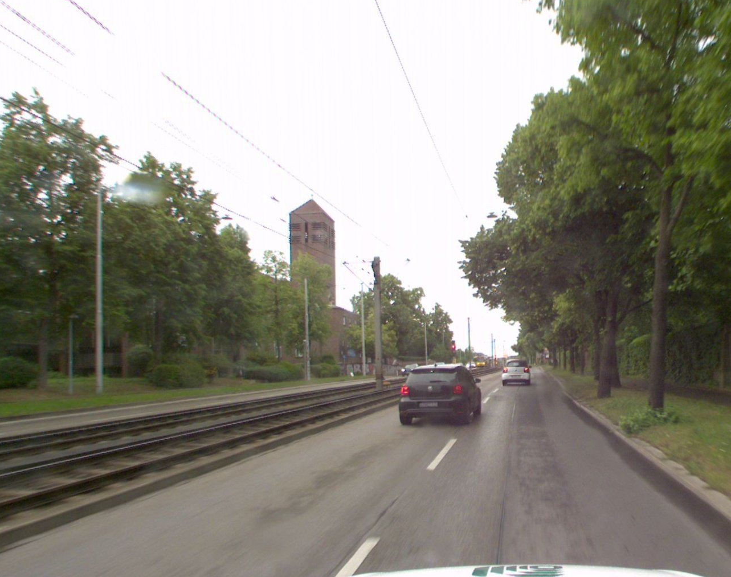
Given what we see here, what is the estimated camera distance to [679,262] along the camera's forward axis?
14.4m

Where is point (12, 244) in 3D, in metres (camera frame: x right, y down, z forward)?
(-15.71, -1.77, 31.56)

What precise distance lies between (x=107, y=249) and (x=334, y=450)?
28.2m

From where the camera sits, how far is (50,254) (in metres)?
33.9

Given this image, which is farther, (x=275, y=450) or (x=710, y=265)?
(x=710, y=265)

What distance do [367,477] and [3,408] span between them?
71.0ft

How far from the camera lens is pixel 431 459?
8.19 meters

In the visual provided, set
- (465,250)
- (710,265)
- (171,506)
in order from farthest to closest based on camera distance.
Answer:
(465,250), (710,265), (171,506)

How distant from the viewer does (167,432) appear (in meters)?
13.6

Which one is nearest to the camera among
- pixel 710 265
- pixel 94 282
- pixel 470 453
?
pixel 470 453

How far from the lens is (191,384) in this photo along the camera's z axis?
4222cm

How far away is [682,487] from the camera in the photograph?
5.57 meters

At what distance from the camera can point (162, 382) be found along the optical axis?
3977cm

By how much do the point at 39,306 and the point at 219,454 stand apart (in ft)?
85.2

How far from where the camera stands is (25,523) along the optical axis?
18.6 ft

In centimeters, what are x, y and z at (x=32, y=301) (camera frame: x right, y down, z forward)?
(-1554, 90, 3245)

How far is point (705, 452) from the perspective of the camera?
6.40 meters

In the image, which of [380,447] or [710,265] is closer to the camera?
[380,447]

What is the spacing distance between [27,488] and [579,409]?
485 inches

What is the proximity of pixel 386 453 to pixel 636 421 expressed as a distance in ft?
15.3

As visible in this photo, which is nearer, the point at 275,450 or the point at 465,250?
the point at 275,450

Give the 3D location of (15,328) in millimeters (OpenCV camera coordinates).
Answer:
(-16960, 2320, 33705)

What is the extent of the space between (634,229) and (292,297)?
46.3 metres
